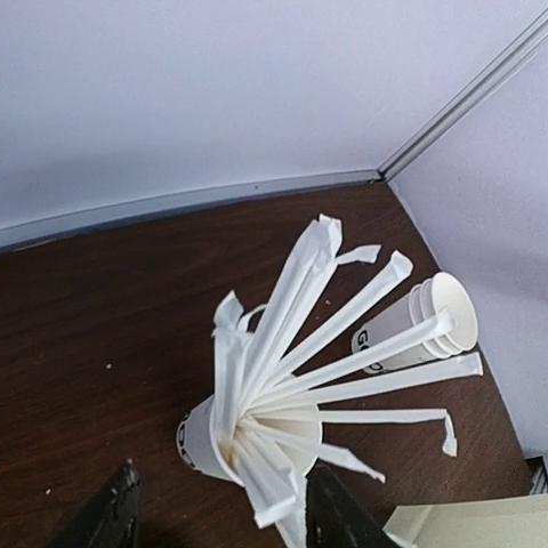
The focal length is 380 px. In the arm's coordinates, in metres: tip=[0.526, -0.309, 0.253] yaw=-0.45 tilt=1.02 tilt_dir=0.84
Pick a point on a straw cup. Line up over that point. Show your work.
Straw cup: at (210, 438)
Where the gripper would land: (107, 483)
Error right in the image ~ 0.049 m
Error up in the image ~ 0.032 m
Image right, in the arm's axes = (cos(yaw), sin(yaw)) = (cos(-0.45), sin(-0.45)) = (0.900, -0.435)
Image up, in the arm's axes = (-sin(yaw), cos(yaw)) = (0.435, 0.900)
Move = error right * image right + error up * image up = 0.049 * (0.900, -0.435) + 0.032 * (0.435, 0.900) = (0.058, 0.007) m
New position = tip + move = (0.526, -0.309) + (0.058, 0.007) = (0.584, -0.302) m
Length of the move = sqrt(0.058**2 + 0.007**2) = 0.058 m
Already lined up (within 0.02 m)? 0.058 >= 0.02, so no
